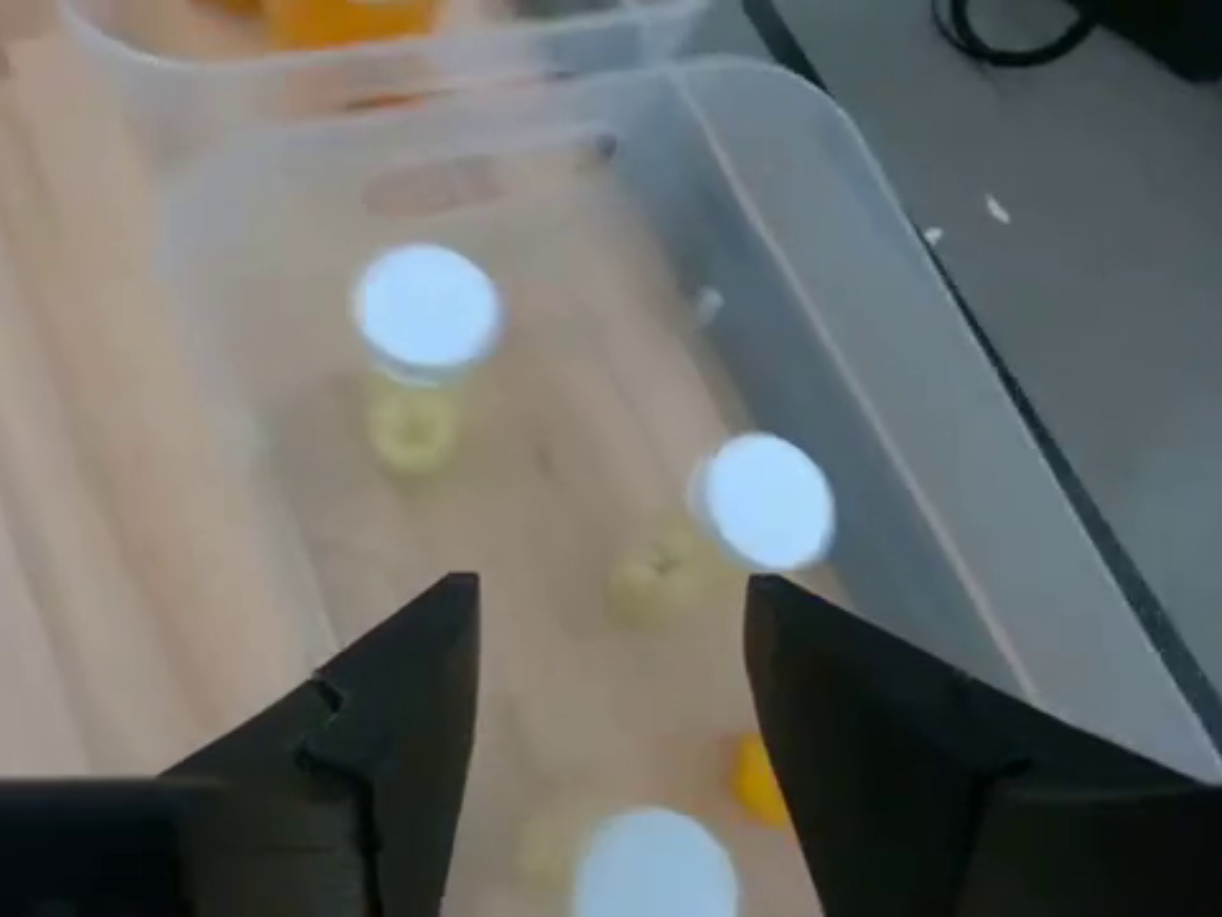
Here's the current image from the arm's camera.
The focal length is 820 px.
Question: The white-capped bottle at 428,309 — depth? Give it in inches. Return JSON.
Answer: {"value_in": 6.2}

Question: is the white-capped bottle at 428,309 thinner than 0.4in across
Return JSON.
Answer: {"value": false}

